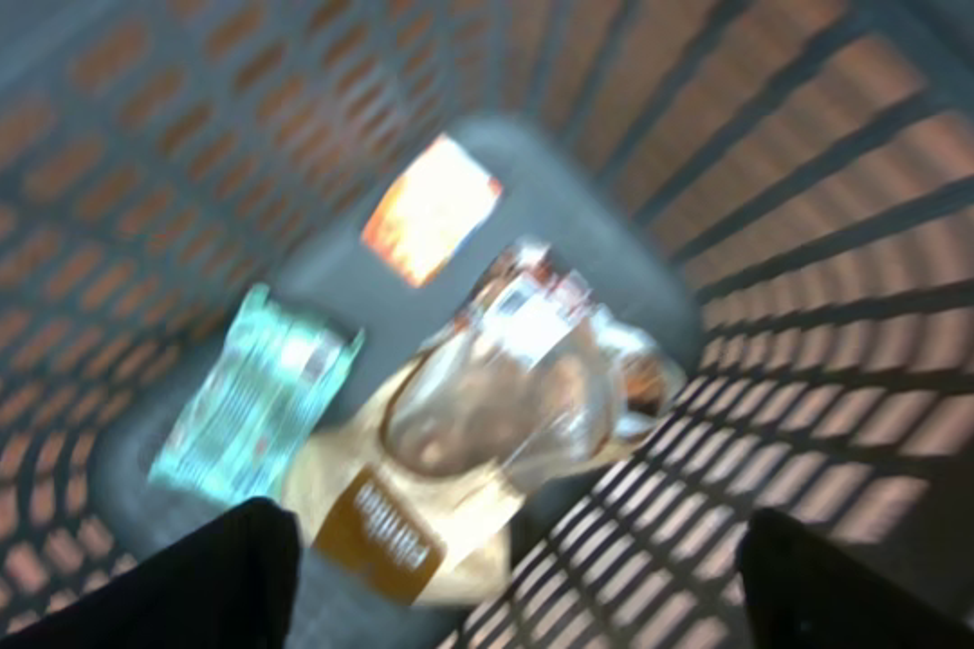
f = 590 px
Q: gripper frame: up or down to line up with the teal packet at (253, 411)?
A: Down.
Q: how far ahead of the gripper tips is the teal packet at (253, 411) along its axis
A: 21.3 cm.
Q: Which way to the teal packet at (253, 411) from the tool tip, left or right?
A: Left.
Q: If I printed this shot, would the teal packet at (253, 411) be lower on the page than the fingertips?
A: No.
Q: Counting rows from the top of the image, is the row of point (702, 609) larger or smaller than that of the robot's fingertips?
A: Larger.
